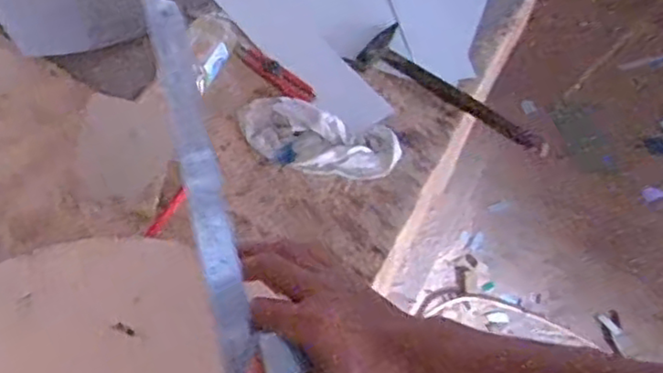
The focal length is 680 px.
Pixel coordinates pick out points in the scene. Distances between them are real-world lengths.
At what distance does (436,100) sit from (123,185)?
41.6cm

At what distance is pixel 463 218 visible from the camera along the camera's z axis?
63.93 inches

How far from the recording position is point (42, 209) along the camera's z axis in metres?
0.791

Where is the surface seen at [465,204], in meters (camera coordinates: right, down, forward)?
(0.312, 0.039, 1.621)

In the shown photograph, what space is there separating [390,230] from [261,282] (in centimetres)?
34.0

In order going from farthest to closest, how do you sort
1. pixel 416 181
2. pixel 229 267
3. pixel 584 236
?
pixel 584 236, pixel 416 181, pixel 229 267

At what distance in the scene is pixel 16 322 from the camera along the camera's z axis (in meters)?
0.653

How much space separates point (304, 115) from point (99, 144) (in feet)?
0.837

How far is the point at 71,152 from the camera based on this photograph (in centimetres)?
81.8

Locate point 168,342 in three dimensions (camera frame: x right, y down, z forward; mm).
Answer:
(-156, 148, 650)

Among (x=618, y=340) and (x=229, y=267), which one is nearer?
(x=229, y=267)

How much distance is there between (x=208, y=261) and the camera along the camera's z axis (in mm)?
476

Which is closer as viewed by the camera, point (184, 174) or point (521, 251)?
point (184, 174)

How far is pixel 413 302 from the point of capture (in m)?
1.577

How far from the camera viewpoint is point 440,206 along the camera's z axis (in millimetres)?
1621

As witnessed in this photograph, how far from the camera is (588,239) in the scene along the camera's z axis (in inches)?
60.65

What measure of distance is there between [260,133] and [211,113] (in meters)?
0.073

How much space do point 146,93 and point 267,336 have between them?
443mm

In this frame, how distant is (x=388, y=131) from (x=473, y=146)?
0.781 meters

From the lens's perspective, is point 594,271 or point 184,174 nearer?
point 184,174

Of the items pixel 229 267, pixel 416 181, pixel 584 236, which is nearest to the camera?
pixel 229 267

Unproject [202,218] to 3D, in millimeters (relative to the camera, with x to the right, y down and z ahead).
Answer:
(-92, 23, 481)

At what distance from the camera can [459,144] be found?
1.603 metres
